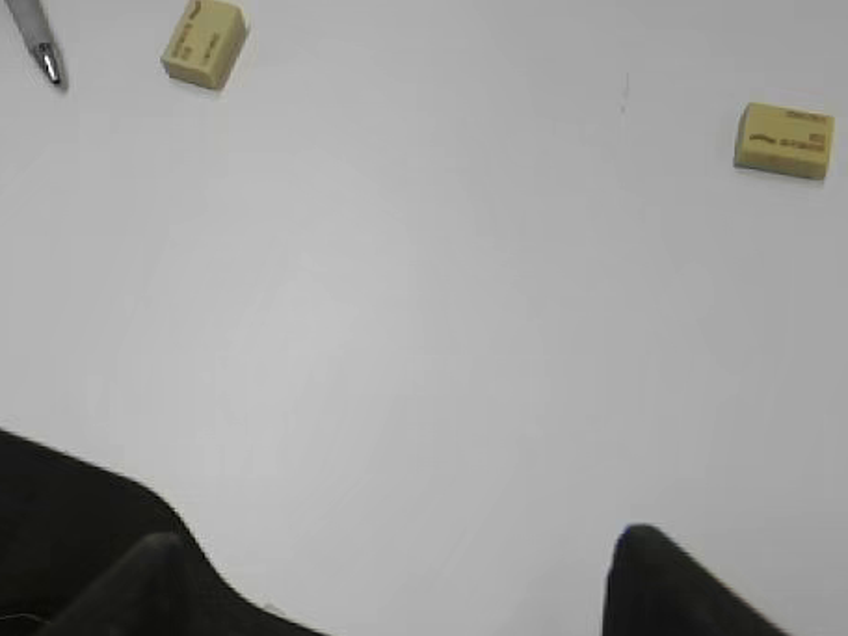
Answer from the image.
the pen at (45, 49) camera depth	36.1cm
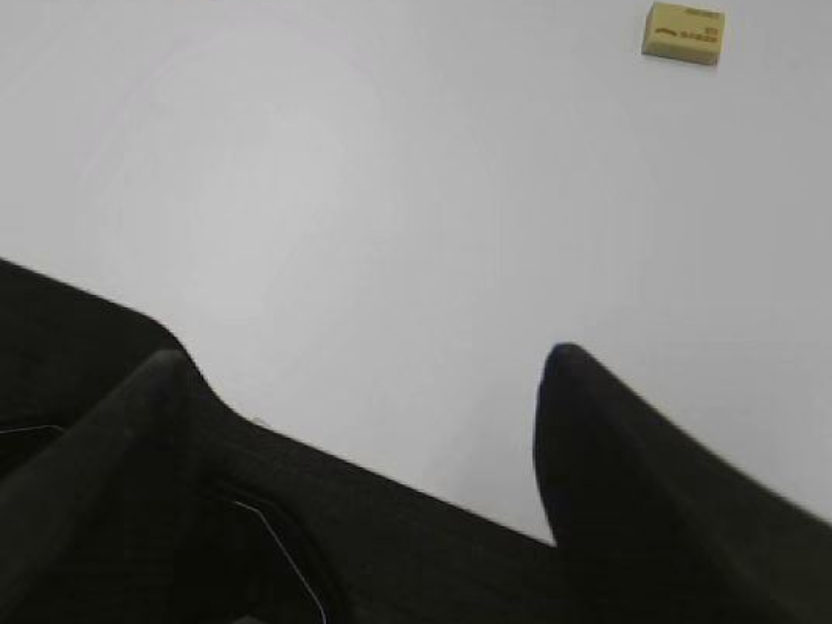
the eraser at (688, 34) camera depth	33.8cm
